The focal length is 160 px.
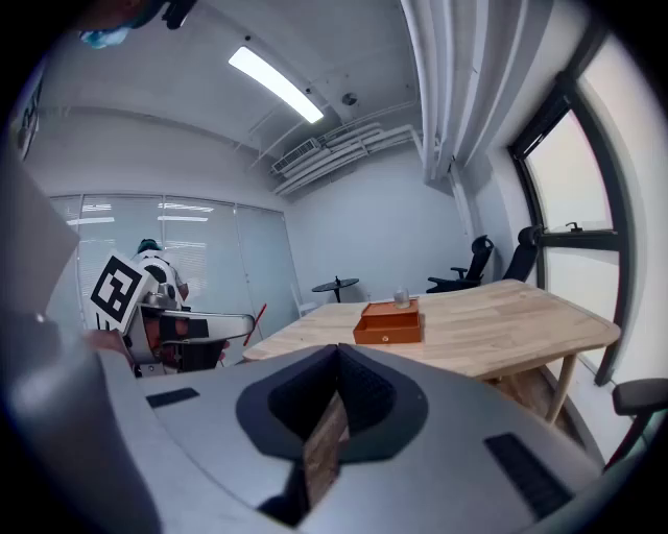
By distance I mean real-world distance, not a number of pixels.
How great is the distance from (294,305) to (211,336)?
3.003 m

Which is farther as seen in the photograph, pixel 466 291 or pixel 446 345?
pixel 466 291

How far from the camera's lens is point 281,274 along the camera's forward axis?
111.76 inches

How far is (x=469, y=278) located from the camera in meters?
1.301

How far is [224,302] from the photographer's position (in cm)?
190.4

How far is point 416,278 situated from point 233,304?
277.1 centimetres

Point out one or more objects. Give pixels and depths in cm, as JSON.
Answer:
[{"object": "box", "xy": [388, 322], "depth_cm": 61.9}]

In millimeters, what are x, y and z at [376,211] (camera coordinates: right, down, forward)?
(649, -911, 2463)

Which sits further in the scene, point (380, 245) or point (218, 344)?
point (380, 245)

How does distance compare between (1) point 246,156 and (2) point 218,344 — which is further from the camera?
(1) point 246,156

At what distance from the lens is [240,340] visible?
2001mm

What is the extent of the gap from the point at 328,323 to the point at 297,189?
10.199 ft

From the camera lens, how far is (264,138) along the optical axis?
7.108 feet

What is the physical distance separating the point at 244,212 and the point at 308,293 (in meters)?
1.942

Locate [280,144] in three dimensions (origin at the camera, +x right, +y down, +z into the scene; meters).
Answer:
(-1.031, -2.246, 2.380)

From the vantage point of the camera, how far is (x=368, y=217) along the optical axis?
2.527 metres

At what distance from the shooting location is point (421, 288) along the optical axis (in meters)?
2.286

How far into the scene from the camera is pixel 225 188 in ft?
6.789
